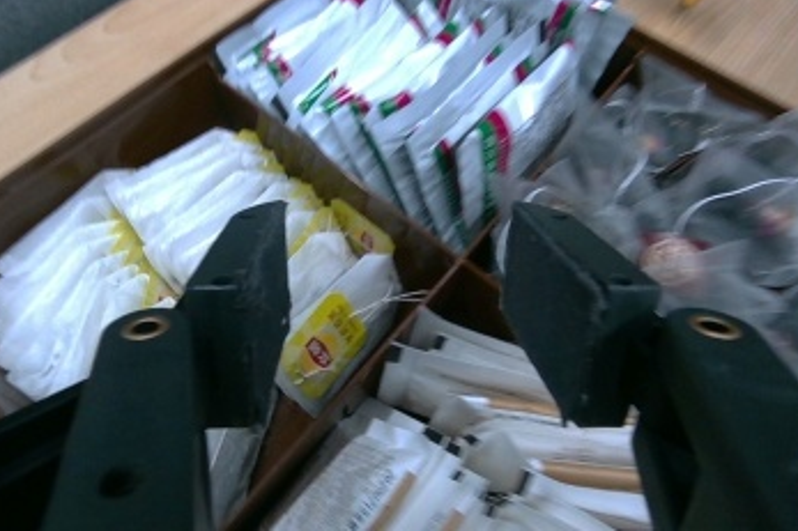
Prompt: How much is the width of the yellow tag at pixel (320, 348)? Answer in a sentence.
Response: My estimate is 30 millimeters.

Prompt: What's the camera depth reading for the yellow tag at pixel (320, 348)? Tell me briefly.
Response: 169 millimeters from the camera.

